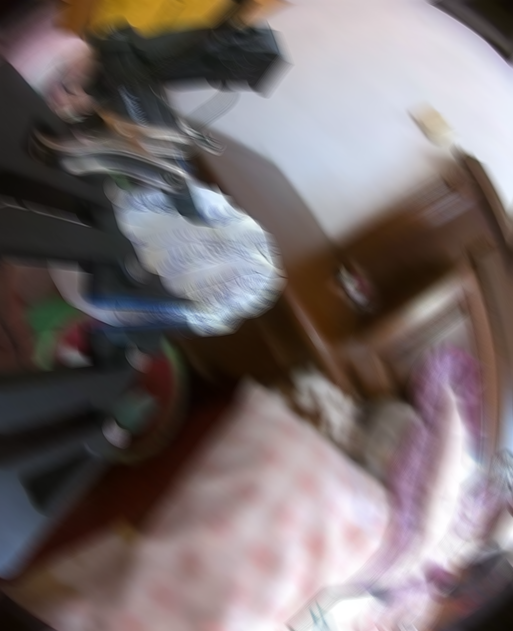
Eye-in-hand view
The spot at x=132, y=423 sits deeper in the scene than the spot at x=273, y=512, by 216 mm.
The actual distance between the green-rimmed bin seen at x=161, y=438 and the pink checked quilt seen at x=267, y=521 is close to 266 mm.
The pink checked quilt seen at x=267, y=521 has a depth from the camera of 117 mm.
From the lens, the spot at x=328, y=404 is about 328 mm away.
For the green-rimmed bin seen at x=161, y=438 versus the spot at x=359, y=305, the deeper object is the spot at x=359, y=305.
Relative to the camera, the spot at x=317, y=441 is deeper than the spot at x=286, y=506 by 62 mm.
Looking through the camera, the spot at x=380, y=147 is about 426 mm away.
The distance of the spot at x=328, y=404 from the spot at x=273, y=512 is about 228 mm.
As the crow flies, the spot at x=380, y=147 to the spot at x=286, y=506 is 693 mm.
